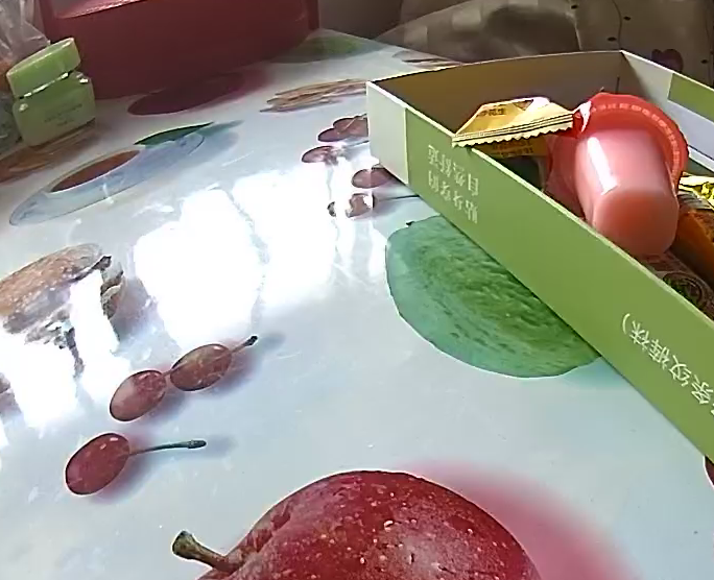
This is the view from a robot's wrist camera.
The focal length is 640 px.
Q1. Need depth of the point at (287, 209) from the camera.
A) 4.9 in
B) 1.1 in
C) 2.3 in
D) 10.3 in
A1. D)

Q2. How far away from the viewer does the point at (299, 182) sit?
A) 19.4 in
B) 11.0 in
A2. B)

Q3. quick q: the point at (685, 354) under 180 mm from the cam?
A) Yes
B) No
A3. A)

